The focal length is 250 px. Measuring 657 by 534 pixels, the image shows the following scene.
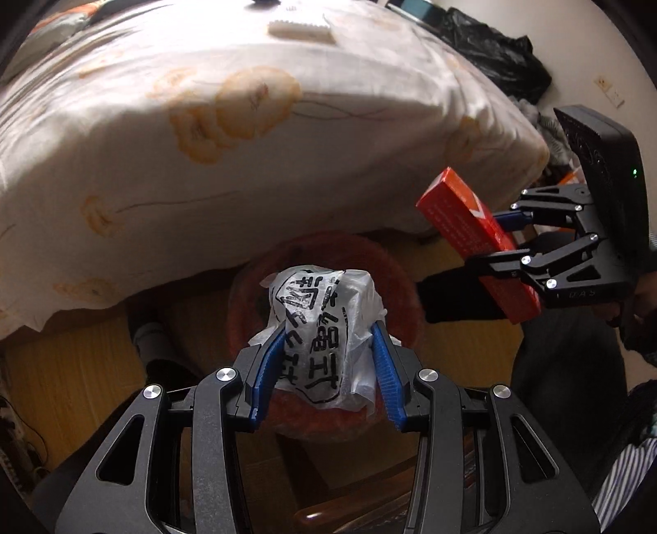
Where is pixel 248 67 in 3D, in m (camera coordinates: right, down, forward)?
(-0.059, -0.152, 0.141)

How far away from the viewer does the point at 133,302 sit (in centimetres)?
46.7

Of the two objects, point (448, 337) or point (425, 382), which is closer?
point (425, 382)

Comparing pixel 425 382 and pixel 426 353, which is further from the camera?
pixel 426 353

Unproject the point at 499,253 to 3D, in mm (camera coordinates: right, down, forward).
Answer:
(120, -10, 146)

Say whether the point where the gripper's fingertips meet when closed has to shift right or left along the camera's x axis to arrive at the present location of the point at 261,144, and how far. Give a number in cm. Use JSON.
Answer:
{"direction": "left", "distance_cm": 4.5}

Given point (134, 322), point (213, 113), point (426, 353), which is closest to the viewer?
point (213, 113)

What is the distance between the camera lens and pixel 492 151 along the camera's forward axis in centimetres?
26.3

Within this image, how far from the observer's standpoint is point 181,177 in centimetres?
15.3

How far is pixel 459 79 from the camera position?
0.870 ft

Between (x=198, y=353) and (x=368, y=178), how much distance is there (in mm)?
546

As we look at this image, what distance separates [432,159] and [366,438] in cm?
66.4

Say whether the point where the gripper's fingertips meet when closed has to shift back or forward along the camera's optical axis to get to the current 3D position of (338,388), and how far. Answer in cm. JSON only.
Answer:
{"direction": "back", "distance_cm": 3.2}

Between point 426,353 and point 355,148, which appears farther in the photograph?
point 426,353

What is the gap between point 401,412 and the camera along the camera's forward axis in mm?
65

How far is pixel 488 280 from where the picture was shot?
169 mm

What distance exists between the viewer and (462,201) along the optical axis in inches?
5.87

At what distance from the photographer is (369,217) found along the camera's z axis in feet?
1.172

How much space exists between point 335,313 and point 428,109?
8.17 inches

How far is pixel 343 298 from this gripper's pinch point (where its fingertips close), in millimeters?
32

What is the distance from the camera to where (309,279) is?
4.55 inches

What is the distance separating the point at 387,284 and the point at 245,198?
0.303 meters

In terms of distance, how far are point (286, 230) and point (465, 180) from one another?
0.865ft

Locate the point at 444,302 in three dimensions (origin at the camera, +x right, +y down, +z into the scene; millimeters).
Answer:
(255, 75, 505)

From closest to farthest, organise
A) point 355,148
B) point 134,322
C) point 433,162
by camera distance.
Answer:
1. point 355,148
2. point 433,162
3. point 134,322

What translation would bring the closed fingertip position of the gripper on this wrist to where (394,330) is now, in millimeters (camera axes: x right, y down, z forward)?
(123, 78, 304)

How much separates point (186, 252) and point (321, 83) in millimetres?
215
